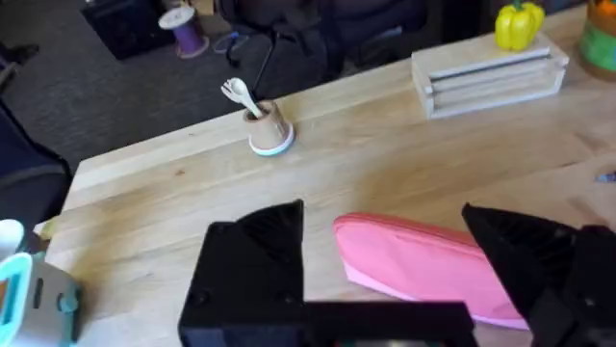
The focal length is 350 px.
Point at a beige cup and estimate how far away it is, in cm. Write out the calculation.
Pixel: (268, 128)
Endpoints: (249, 139), (283, 119)
Apparent span = sqrt((283 - 249)^2 + (139 - 119)^2) = 39 px
Actual span: about 6.4 cm
Distance from the camera = focal length * actual span / apparent span = 350 * 6.4 / 39 = 57.4 cm
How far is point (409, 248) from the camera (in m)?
0.331
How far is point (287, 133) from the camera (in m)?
0.576
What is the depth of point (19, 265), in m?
0.438
